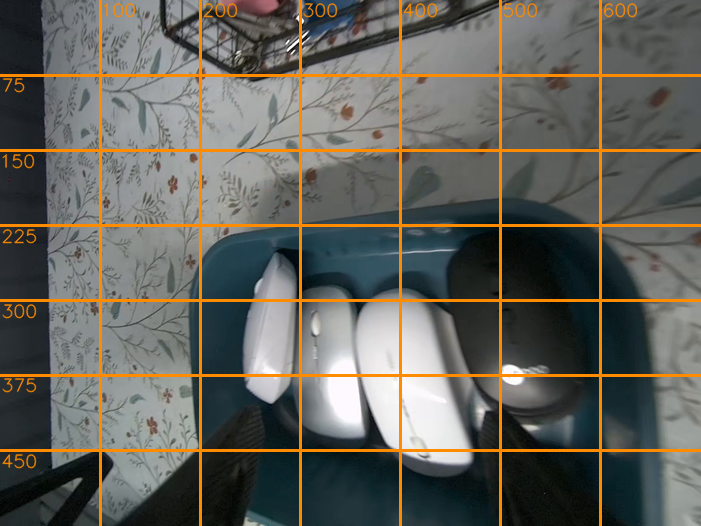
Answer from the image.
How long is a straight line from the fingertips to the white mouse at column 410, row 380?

Looks like 8.6 centimetres.

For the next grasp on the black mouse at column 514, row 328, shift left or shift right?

Right for the black mouse at column 514, row 328.

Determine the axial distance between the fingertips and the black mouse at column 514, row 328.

6.4 centimetres forward.

